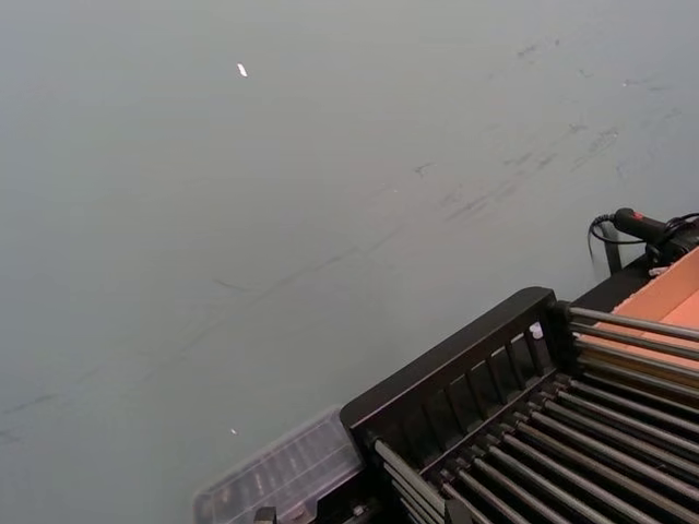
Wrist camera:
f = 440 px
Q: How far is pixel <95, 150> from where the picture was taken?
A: 35.4 centimeters
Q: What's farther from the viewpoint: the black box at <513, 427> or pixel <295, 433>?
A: pixel <295, 433>
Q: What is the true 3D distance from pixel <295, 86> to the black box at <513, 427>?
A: 35.8 centimeters
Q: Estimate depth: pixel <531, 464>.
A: 34.3 centimeters
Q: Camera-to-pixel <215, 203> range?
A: 39.7 centimeters
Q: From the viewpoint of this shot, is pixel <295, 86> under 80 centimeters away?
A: yes
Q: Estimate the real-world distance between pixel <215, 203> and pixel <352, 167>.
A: 13.6 centimeters
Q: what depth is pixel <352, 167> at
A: 43.2 centimeters
